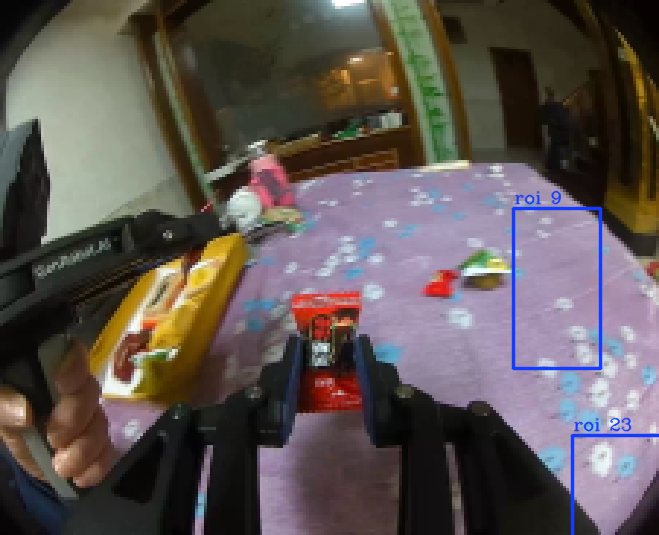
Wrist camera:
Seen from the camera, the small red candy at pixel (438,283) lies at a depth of 24.2 cm.
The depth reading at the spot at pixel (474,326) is 20.1 cm.
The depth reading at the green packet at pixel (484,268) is 21.5 cm.
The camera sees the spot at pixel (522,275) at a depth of 22.5 cm.
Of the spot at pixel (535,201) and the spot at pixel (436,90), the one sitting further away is the spot at pixel (436,90).
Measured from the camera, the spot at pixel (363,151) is 112.8 cm away.
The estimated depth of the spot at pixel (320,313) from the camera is 13.1 cm.
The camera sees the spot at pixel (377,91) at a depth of 106.5 cm.
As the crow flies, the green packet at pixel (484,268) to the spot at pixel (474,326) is 5.8 cm.
